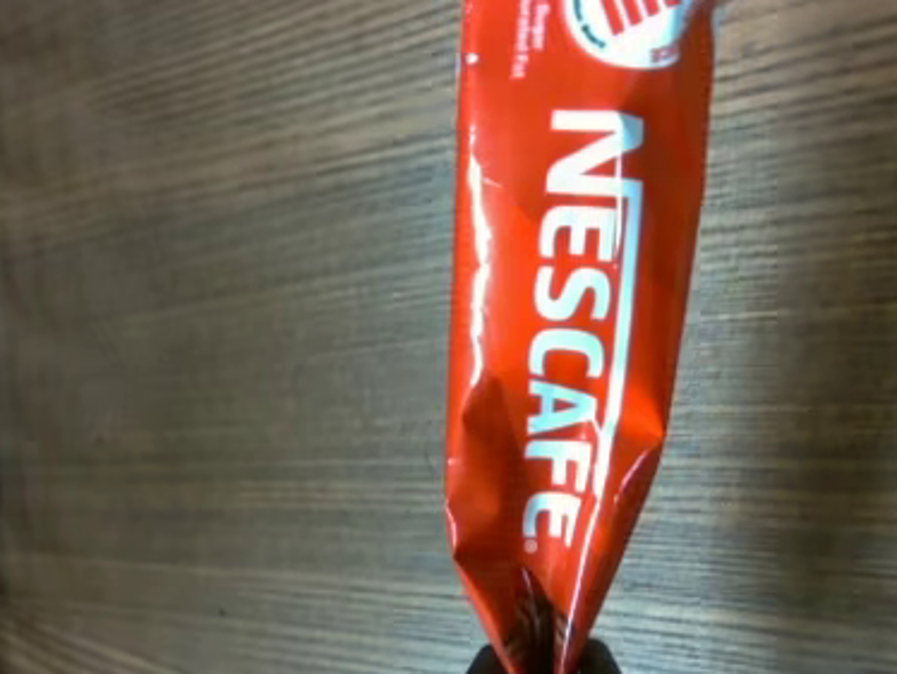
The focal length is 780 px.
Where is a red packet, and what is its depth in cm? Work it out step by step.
Location: (586, 46)
Opposite edges: (453, 320), (680, 336)
Apparent span = sqrt((680 - 453)^2 + (336 - 320)^2) = 228 px
True span ≈ 2.3 cm
Distance from the camera = focal length * true span / apparent span = 780 * 2.3 / 228 = 7.9 cm
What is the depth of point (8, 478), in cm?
24.8
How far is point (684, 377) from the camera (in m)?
0.133
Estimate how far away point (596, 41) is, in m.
0.076
